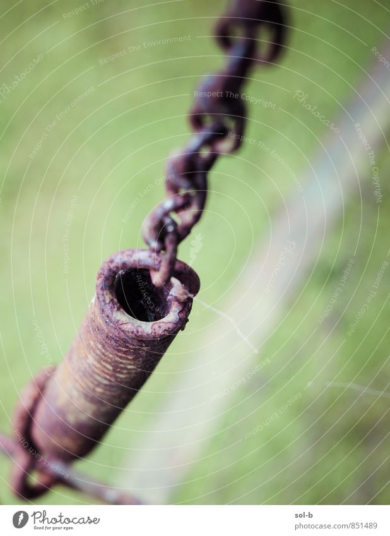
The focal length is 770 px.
Question: Could you estimate how far the rusted metal pipe is from the camera?
Answer: about 0.242 meters

Question: What depth does the camera see pixel x=105, y=310 at?
Answer: about 0.231 meters

Question: Range to pixel x=145, y=258?
Answer: about 0.232 meters

Question: nearer the camera? pixel x=155, y=254 or pixel x=60, y=454
Answer: pixel x=155, y=254

